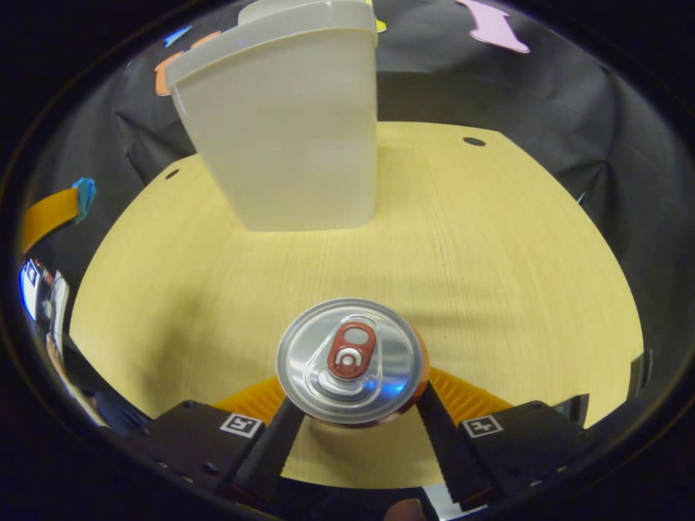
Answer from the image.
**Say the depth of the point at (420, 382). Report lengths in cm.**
8.8 centimetres

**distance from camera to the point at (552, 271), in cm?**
18.5 centimetres

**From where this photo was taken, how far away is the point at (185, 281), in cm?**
24.3 centimetres

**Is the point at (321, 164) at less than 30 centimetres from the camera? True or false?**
true

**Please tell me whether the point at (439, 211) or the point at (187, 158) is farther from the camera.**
the point at (187, 158)

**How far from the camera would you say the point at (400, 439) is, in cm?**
11.9 centimetres

